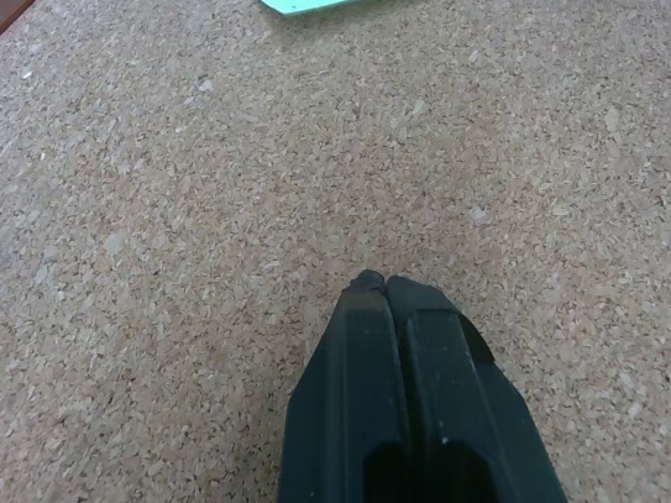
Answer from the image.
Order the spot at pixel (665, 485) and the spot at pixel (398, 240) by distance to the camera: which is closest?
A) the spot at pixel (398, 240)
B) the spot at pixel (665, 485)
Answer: B
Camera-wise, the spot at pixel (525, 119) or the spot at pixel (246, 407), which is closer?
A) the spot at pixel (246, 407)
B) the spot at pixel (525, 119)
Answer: A
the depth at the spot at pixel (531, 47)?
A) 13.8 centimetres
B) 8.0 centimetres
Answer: A
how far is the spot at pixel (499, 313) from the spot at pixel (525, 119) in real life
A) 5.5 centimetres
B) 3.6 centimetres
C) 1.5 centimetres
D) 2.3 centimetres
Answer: A
